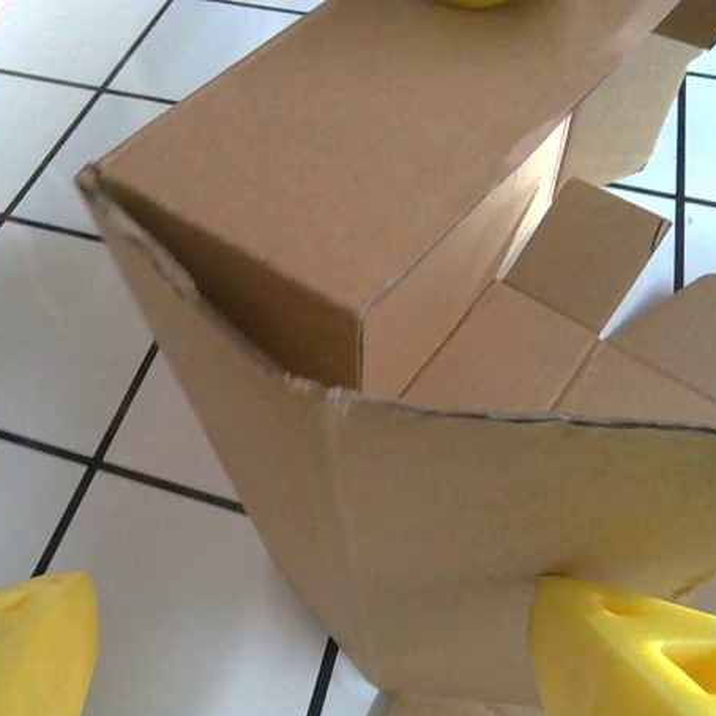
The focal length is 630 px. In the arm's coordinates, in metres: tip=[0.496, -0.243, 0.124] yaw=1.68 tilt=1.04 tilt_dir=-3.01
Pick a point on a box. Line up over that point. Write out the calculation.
Box: pixel (344, 188)
Spot straight below the gripper: (326, 696)
Offset right in the image ≈ 0.006 m
Offset up in the image ≈ 0.043 m
Image right, in the arm's axes = (cos(yaw), sin(yaw)) = (cos(1.68), sin(1.68)) = (-0.109, 0.994)
Image up, in the arm's axes = (-sin(yaw), cos(yaw)) = (-0.994, -0.109)
Move = offset right * image right + offset up * image up = 0.006 * (-0.109, 0.994) + 0.043 * (-0.994, -0.109) = (-0.043, 0.001) m
New position = tip + move = (0.496, -0.243) + (-0.043, 0.001) = (0.453, -0.242) m
Distance to move = sqrt((-0.043)^2 + 0.001^2) = 0.043 m
Lined up before the move (within 0.02 m)? 0.043 >= 0.02, so no
